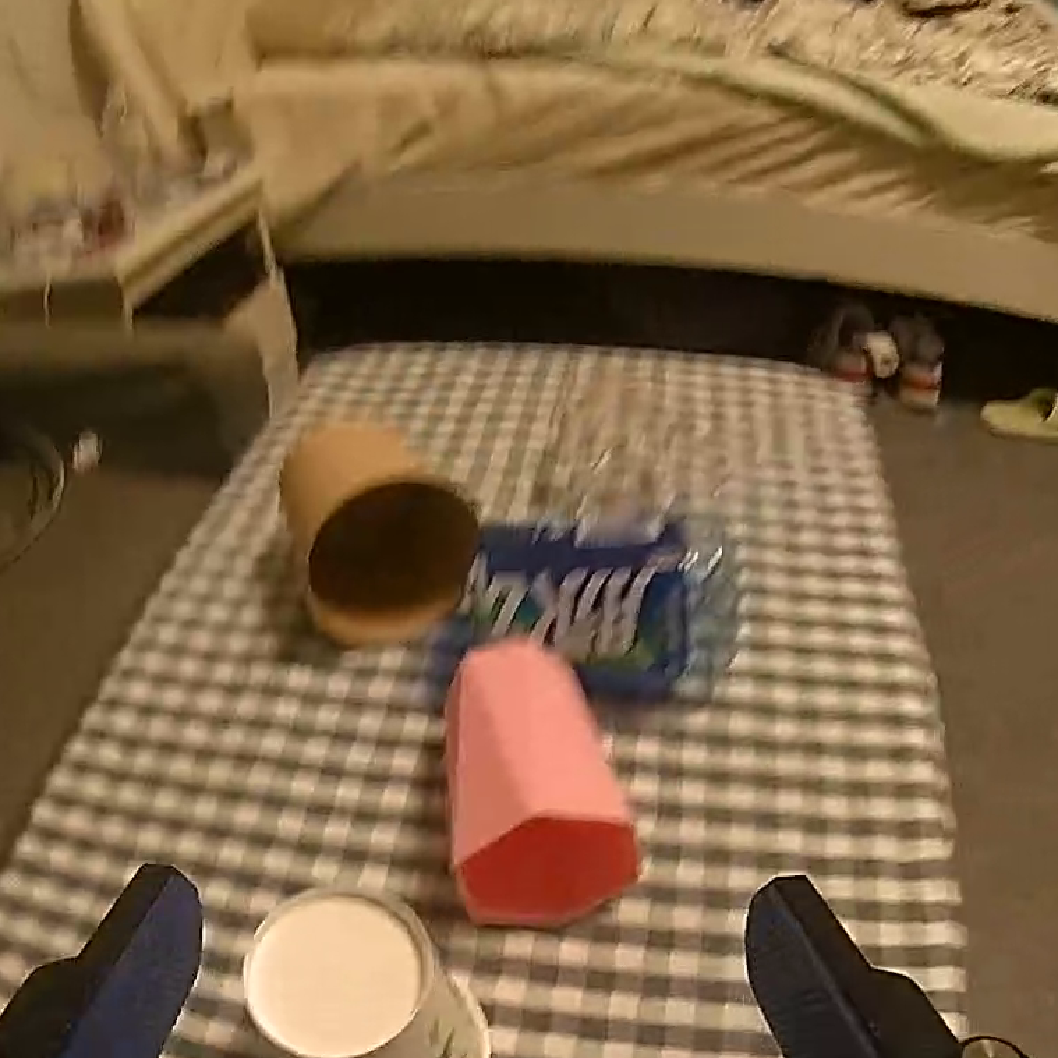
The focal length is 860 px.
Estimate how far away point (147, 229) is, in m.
1.064
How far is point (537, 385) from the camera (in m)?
0.557
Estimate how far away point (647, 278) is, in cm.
158.1
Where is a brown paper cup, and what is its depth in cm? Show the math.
Position in the image: (379, 530)
Edges: (361, 423), (407, 638)
Span in the image = √((407 - 361)² + (638 - 423)²) = 220 px
True span ≈ 10.6 cm
Depth = focal length × true span / span in the image = 860 × 10.6 / 220 = 41.4 cm
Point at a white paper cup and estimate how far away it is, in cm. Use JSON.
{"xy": [379, 1040], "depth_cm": 20.7}
